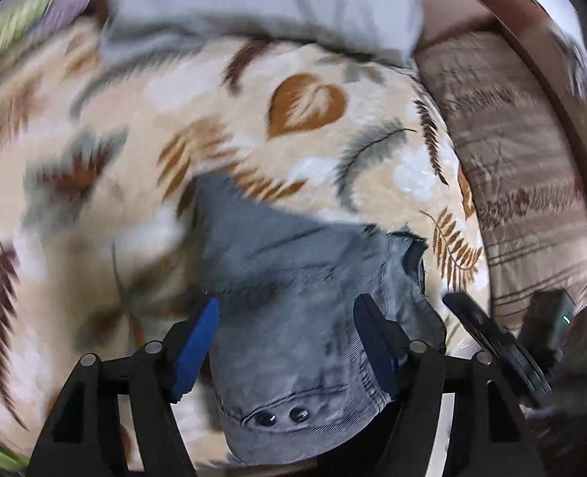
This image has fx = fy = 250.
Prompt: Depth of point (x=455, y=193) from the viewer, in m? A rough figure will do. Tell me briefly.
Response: The range from the camera to point (x=455, y=193) is 0.38m.

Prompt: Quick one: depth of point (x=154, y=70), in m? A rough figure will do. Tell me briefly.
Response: From the viewpoint of this photo, point (x=154, y=70) is 0.24m away.

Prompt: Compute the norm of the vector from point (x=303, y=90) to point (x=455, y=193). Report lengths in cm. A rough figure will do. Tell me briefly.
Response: The Euclidean distance from point (x=303, y=90) to point (x=455, y=193) measures 33cm.

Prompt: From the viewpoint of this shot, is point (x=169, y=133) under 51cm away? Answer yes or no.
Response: Yes

